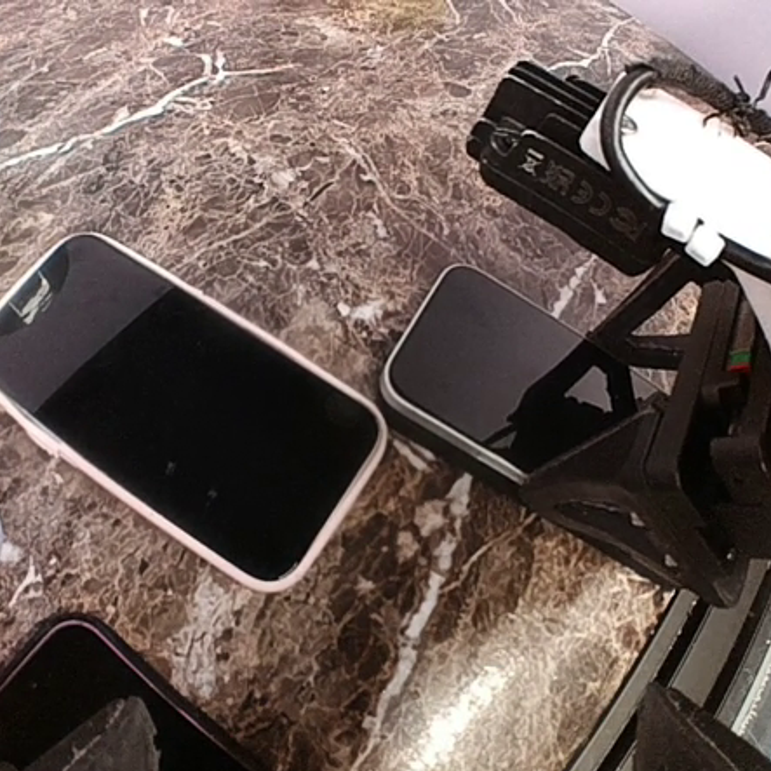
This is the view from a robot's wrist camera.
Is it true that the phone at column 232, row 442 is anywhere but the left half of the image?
no
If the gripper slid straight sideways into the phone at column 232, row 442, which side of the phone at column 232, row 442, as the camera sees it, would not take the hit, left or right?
left
